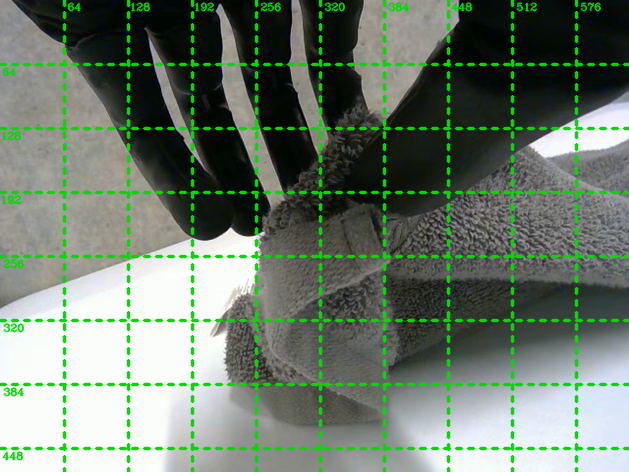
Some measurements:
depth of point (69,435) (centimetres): 23.7
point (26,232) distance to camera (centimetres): 60.5
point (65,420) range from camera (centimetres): 25.3
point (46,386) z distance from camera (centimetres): 30.5
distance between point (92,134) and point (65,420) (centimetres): 49.1
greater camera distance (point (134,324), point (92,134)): point (92,134)
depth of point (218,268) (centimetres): 47.7
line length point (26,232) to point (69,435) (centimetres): 49.7
